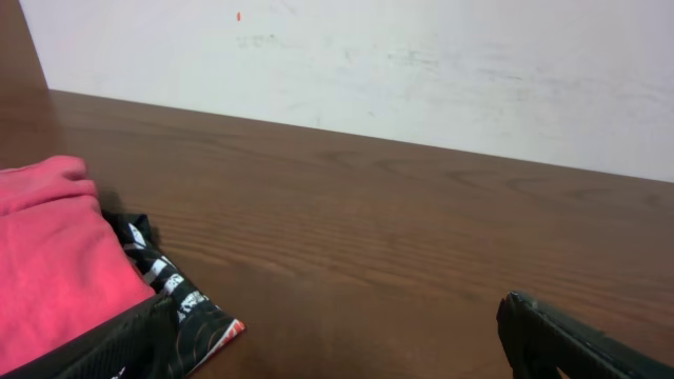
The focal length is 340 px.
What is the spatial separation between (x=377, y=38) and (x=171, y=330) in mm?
530

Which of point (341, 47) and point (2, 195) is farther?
point (341, 47)

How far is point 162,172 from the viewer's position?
0.437m

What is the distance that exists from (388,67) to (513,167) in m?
0.277

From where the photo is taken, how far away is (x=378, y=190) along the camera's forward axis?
472 mm

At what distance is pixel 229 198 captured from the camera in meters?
0.410

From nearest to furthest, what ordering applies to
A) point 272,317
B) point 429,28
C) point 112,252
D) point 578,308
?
point 112,252 < point 272,317 < point 578,308 < point 429,28

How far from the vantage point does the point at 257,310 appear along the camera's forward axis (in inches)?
11.18

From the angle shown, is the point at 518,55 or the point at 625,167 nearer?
the point at 518,55

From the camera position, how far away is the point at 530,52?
1.723ft

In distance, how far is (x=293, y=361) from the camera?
25.1cm

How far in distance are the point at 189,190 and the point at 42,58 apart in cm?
44.3

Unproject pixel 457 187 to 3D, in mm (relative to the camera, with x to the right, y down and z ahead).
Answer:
(173, -3, 504)

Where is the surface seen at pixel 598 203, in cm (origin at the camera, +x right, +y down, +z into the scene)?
(39.9, 2.1, 52.2)

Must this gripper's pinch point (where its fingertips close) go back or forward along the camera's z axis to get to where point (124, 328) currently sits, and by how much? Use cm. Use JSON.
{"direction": "back", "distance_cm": 2.2}

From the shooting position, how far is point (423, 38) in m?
0.528

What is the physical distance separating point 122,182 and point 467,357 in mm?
413

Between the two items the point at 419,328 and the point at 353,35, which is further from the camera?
the point at 353,35

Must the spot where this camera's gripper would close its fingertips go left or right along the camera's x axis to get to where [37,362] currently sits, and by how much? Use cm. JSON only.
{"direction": "left", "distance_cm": 5.3}

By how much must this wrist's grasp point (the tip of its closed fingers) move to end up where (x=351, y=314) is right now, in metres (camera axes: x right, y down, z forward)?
(0.010, 0.073, 0.198)

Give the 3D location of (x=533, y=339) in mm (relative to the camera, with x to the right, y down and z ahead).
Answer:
(45, 35, 78)

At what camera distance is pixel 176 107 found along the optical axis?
0.618 metres

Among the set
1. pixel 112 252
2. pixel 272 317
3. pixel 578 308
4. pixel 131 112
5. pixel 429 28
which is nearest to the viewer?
pixel 112 252

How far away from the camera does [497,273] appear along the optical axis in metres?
0.362

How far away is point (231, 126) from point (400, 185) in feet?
0.992

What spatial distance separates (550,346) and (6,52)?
799 millimetres

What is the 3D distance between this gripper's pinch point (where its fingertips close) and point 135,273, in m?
0.165
